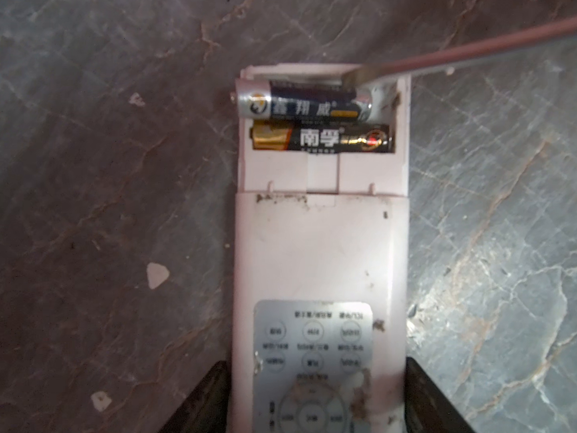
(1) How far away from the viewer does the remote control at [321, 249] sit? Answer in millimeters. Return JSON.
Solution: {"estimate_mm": 79}
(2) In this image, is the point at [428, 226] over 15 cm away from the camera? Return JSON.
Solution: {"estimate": false}
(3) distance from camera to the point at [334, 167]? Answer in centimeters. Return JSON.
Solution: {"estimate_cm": 8.2}
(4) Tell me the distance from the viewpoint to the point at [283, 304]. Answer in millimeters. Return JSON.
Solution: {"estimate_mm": 80}
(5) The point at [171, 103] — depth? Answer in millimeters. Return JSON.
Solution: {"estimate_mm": 103}
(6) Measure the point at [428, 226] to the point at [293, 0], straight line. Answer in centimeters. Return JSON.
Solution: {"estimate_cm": 9.0}
